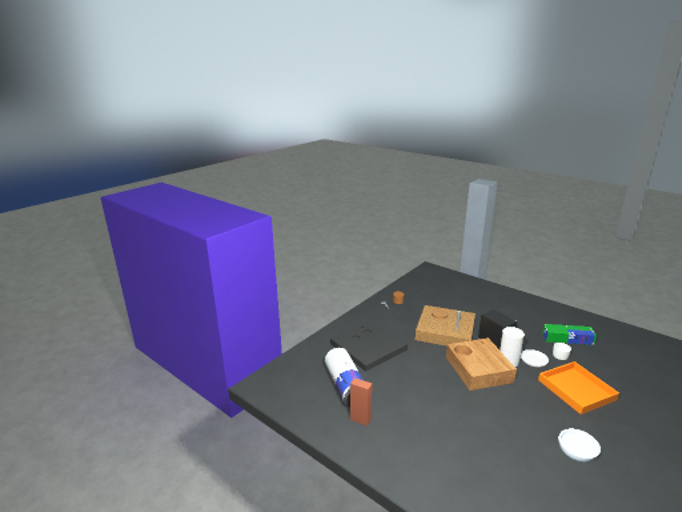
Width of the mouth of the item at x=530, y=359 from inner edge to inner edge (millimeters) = 54
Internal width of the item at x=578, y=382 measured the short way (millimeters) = 90
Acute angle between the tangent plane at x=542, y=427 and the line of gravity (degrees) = 90
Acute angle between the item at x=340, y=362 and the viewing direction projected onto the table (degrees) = 18
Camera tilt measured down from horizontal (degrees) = 25
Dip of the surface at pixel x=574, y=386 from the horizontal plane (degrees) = 1
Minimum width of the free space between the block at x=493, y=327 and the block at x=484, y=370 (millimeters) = 24
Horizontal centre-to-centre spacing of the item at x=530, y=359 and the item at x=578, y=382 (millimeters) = 106
